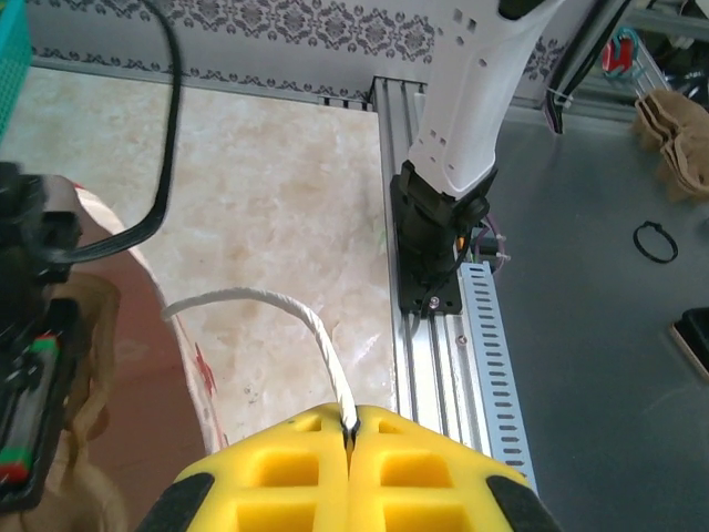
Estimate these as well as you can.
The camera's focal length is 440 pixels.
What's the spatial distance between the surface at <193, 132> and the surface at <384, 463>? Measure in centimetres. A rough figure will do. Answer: Roughly 58 cm.
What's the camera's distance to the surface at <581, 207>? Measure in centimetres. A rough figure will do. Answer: It's roughly 62 cm from the lens.
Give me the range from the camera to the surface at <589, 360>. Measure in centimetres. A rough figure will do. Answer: Somewhere near 49 cm.
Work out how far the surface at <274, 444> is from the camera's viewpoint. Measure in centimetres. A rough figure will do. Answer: That's 7 cm.
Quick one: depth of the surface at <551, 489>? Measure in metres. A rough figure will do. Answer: The depth is 0.41 m.
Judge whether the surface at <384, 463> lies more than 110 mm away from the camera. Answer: No
